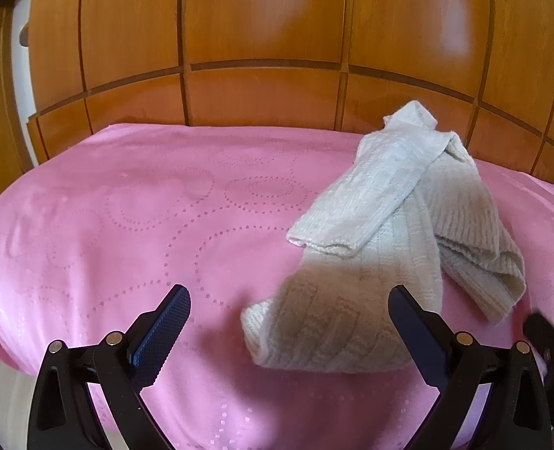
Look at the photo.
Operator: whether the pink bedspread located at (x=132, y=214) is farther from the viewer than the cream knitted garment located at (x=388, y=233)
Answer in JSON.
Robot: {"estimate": true}
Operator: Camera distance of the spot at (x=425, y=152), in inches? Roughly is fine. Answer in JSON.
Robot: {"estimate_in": 12}
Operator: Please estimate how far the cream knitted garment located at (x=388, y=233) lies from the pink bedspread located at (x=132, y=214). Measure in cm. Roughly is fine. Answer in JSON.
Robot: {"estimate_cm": 28}
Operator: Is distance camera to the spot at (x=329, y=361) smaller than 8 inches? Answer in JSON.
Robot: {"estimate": true}
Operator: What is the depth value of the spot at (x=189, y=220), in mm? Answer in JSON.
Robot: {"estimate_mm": 247}
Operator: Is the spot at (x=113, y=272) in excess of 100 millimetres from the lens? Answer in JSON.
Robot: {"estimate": true}
